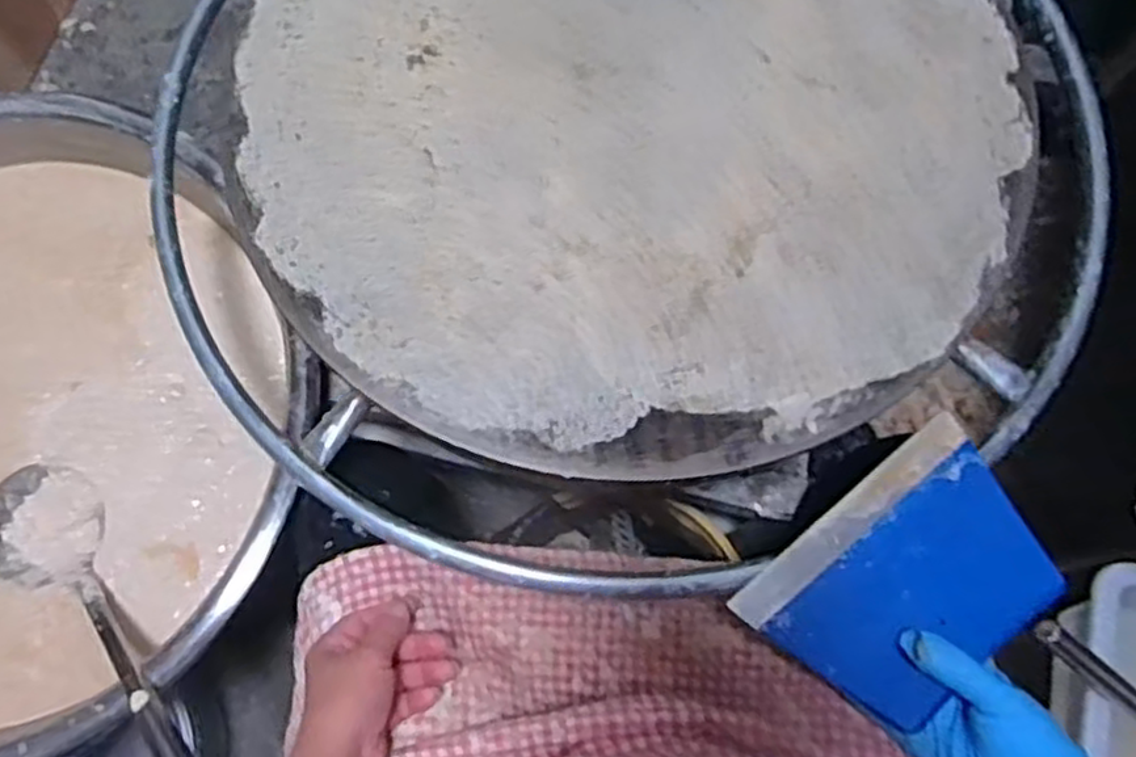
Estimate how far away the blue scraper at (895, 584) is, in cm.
55.3
